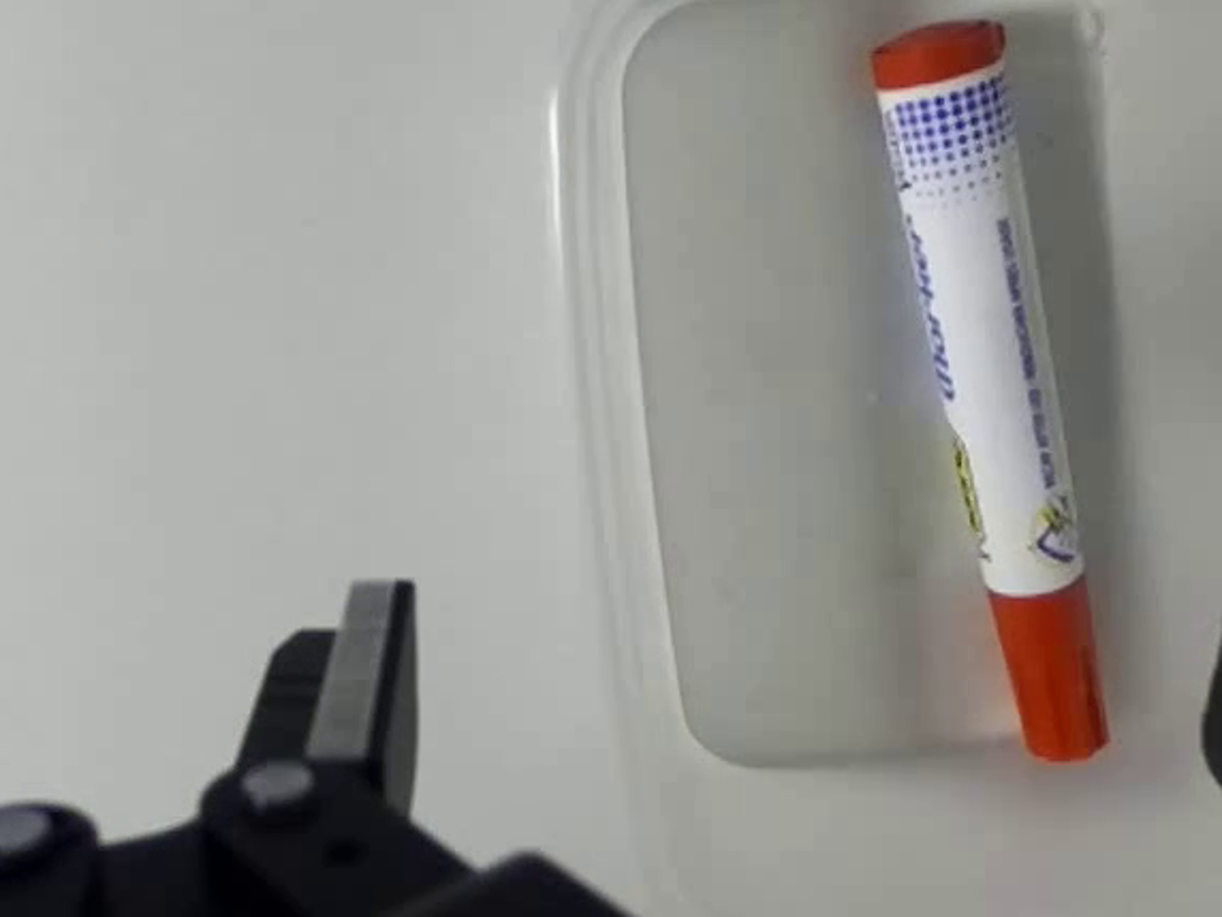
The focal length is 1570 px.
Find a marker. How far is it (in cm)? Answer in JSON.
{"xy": [994, 383], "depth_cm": 25.8}
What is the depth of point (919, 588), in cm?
28.9
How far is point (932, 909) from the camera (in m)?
0.31
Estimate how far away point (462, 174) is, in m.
0.26
